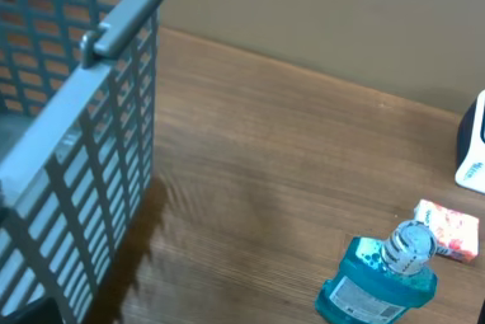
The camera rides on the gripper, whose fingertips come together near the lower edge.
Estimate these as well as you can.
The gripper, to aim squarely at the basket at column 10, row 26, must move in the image up.
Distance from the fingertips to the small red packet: 17.6 inches.
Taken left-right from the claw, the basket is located 10.0 inches left.
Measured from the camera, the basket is 15.6 inches away.
